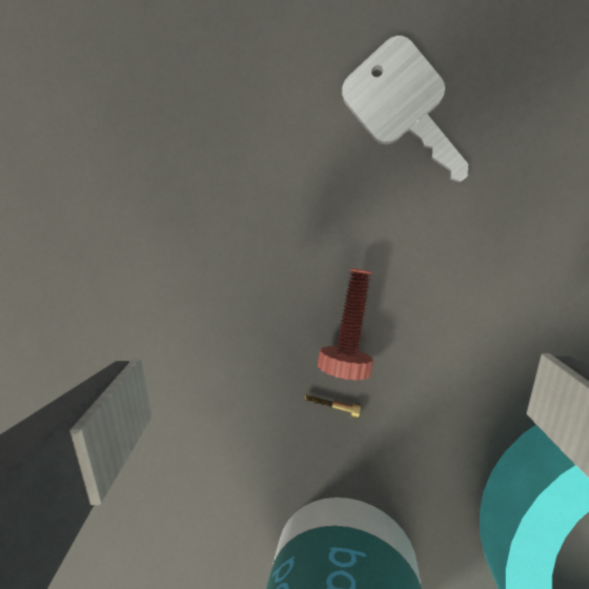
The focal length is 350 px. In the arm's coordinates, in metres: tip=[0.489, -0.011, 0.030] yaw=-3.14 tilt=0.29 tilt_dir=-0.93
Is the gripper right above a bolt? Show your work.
Bolt: pixel (349, 337)
Spot straight below the gripper: (344, 347)
Error right in the image: about 0.002 m
Error up in the image: about 0.003 m
Image right, in the arm's axes = (cos(yaw), sin(yaw)) = (cos(-3.14), sin(-3.14)) = (-1.000, -0.002)
Image up, in the arm's axes = (-sin(yaw), cos(yaw)) = (0.002, -1.000)
Move = error right * image right + error up * image up = 0.002 * (-1.000, -0.002) + 0.003 * (0.002, -1.000) = (-0.002, -0.003) m
Target = tip + move = (0.489, -0.011) + (-0.002, -0.003) = (0.487, -0.014) m
Length of the move = sqrt((-0.002)^2 + (-0.003)^2) = 0.004 m
Lined up (within 0.02 m)? 0.004 < 0.02, so yes
